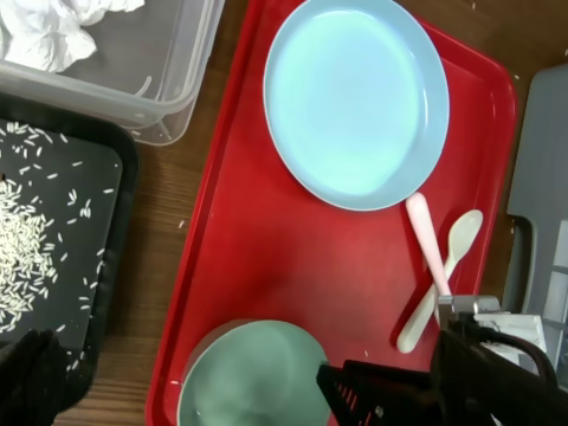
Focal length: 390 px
> What's the straight distance from the black tray @ (101, 155) over to the pale green bowl @ (249, 373)? Roughly is fine.
21 centimetres
> How much distance lies between the crumpled white napkin @ (37, 30) and the pale blue plate @ (355, 99), point to point? Roughly is fine.
25 centimetres
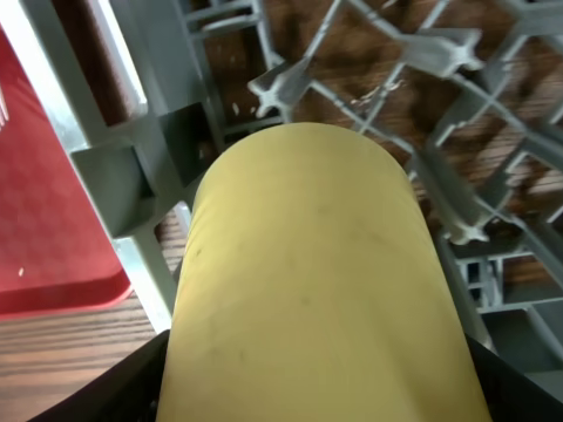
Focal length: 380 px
> What's the straight distance from pixel (226, 198) over to pixel (530, 90)? Roughly is fine.
17 centimetres
> How much distance lies between the small yellow cup @ (318, 270) and pixel (56, 206), point to point? Roughly is fine.
23 centimetres
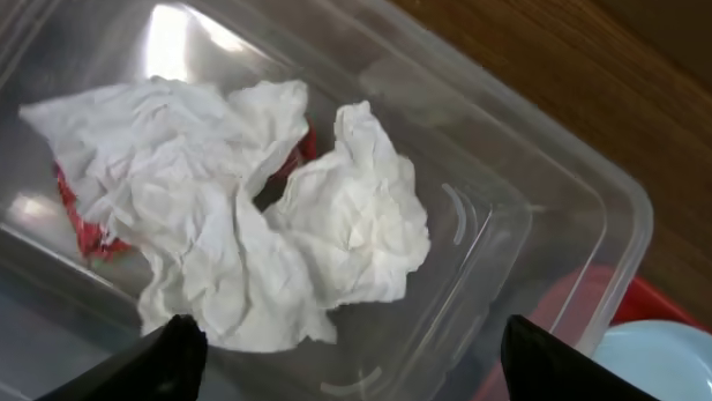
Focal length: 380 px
> What's the straight distance from pixel (223, 289) over to the napkin @ (239, 224)? Roughly is fine.
4 centimetres
> How much distance lies between pixel (455, 391) and pixel (442, 82), point to point? Roughly is fine.
19 centimetres
